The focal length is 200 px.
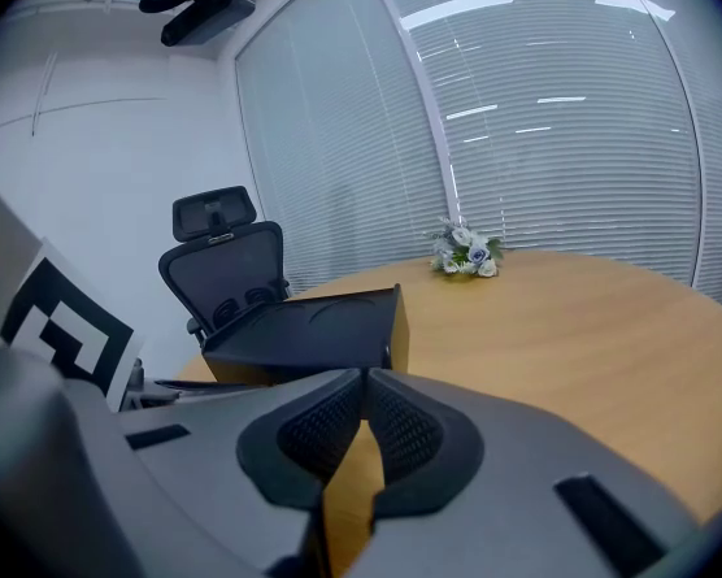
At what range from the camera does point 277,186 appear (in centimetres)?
95.6

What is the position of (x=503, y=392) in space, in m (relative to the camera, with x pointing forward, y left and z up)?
(0.139, -0.124, -0.093)

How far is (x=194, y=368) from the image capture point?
0.285 metres

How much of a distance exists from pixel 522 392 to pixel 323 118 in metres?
1.037

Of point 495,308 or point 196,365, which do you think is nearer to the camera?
point 495,308

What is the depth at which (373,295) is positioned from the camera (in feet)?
0.788

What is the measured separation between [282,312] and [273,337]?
0.067m

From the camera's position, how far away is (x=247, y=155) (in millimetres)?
969

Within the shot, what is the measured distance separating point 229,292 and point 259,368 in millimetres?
700

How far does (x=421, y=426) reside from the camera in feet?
0.218

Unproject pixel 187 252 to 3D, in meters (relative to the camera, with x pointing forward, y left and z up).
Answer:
(0.529, 0.589, 0.114)

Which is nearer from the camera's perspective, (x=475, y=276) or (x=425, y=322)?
(x=425, y=322)

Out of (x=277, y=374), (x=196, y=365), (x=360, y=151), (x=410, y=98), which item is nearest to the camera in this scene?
(x=277, y=374)

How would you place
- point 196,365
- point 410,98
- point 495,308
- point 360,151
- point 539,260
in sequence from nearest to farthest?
point 495,308
point 196,365
point 539,260
point 410,98
point 360,151

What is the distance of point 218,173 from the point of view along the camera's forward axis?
0.914 m

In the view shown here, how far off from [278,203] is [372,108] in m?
0.698

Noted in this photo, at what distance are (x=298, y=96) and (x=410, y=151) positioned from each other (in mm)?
654

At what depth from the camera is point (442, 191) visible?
0.592 metres

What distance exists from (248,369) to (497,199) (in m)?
0.732

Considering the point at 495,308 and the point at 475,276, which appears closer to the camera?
the point at 495,308

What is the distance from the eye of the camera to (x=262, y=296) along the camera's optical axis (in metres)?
0.843

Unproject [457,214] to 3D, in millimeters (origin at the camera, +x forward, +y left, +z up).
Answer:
(586, -325, 245)

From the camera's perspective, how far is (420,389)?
8.2 cm
